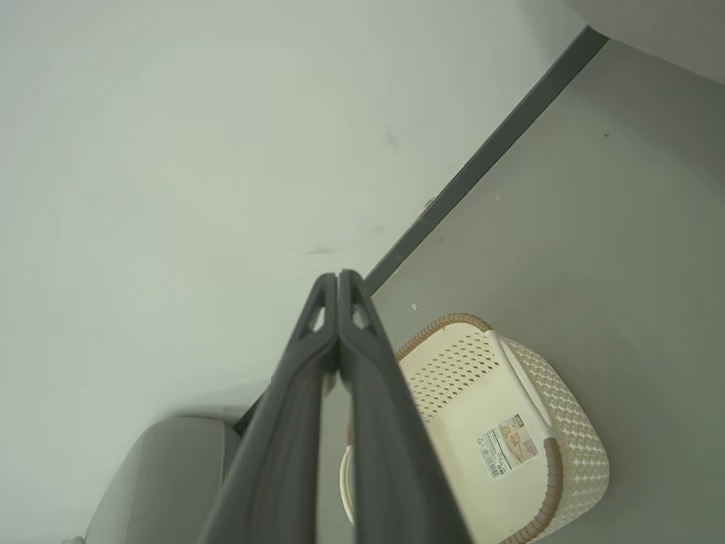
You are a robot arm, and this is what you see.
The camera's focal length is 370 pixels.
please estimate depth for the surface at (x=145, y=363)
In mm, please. roughly 750 mm
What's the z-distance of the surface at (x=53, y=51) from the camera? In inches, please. roughly 15.0 in
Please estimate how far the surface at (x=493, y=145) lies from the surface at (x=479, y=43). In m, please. roughly 0.166 m
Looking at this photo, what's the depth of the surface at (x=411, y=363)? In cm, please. roughly 50.2 cm
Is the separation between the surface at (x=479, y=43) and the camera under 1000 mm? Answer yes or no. yes
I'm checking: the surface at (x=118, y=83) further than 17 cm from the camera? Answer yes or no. yes
